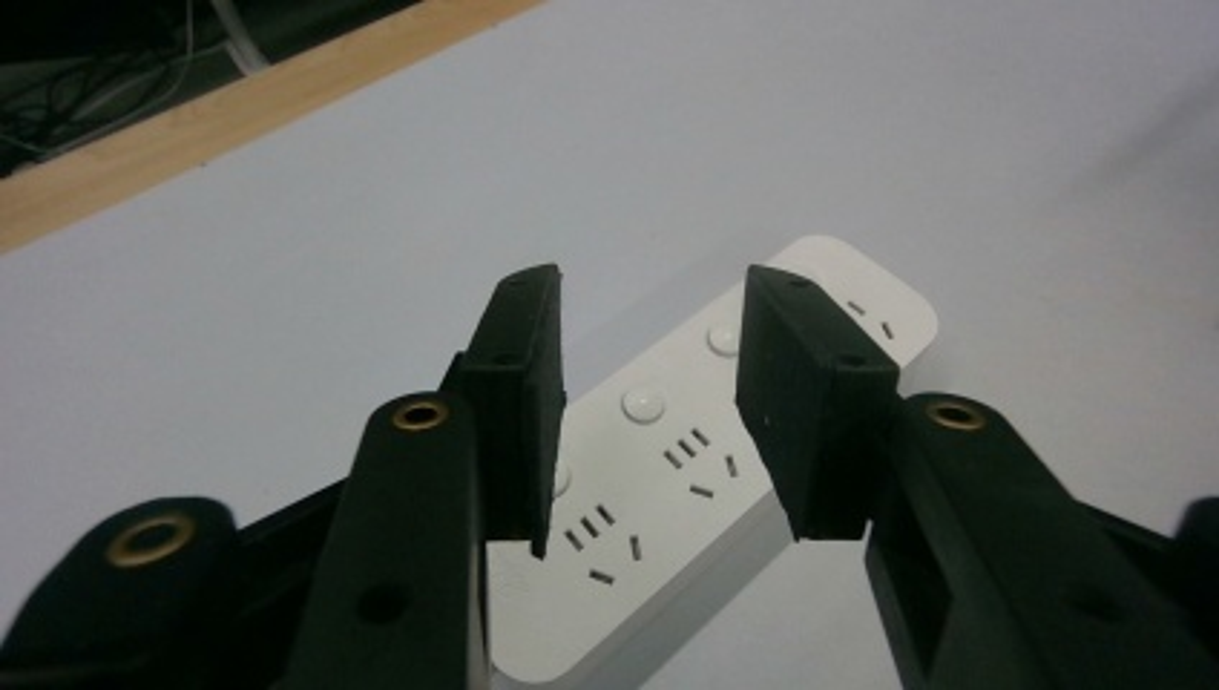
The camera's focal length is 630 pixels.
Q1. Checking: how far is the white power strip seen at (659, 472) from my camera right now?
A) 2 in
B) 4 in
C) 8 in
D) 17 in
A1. C

